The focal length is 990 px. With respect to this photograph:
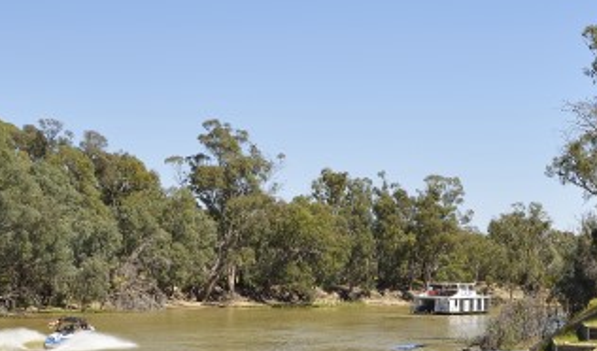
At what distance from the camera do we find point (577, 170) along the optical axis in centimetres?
5015

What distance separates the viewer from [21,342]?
6044 centimetres

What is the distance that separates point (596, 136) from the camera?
47.4 meters

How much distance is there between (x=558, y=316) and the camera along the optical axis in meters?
59.7

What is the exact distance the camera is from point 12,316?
82415 millimetres

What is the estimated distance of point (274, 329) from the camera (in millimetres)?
75934

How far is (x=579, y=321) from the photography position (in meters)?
39.1
